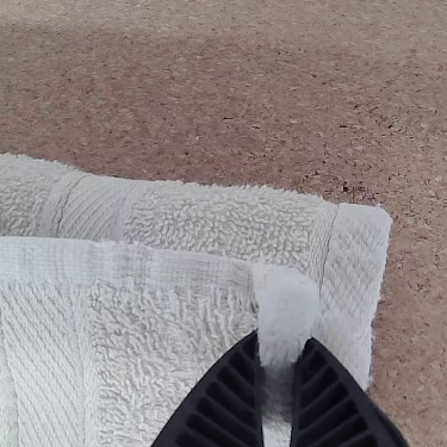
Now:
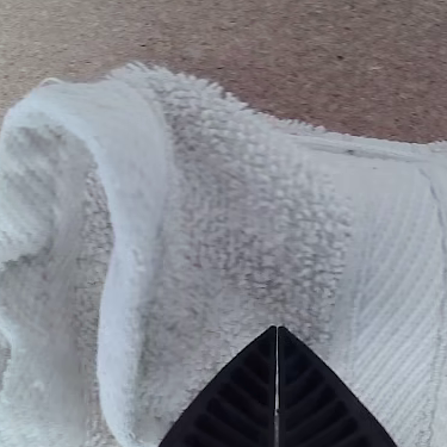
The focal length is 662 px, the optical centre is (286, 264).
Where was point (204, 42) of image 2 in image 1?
out of view
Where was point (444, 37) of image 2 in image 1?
out of view
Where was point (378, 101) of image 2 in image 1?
out of view
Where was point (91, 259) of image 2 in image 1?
out of view
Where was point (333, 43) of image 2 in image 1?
out of view
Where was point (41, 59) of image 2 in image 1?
out of view
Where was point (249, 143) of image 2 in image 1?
out of view
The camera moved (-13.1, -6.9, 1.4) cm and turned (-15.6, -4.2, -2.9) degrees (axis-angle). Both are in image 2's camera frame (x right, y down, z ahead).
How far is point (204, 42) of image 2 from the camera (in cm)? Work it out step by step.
Match in image 1: out of view, so can't triangulate
Depth by eye ≈ 16.8 cm
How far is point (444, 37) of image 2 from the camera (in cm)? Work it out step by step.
Match in image 1: out of view, so can't triangulate
Depth by eye ≈ 16.3 cm
